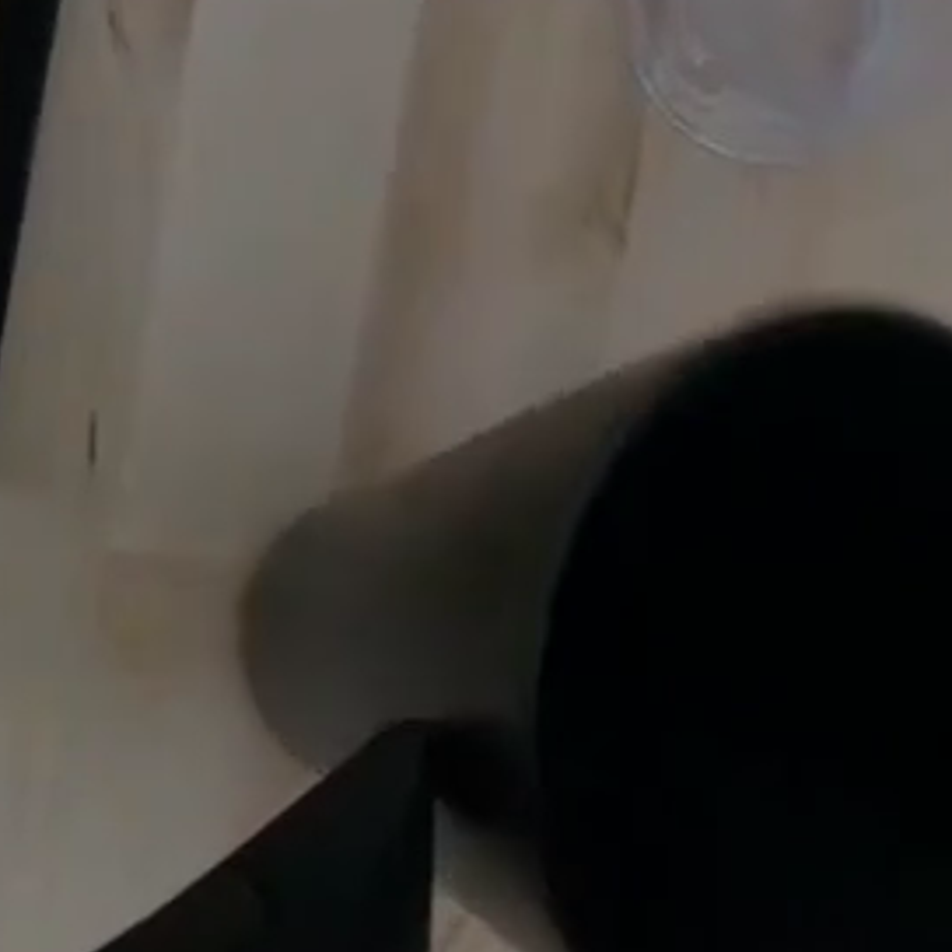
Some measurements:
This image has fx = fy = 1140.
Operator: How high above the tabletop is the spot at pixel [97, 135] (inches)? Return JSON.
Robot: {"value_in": 0.0}
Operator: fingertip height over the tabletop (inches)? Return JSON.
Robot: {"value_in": 4.8}
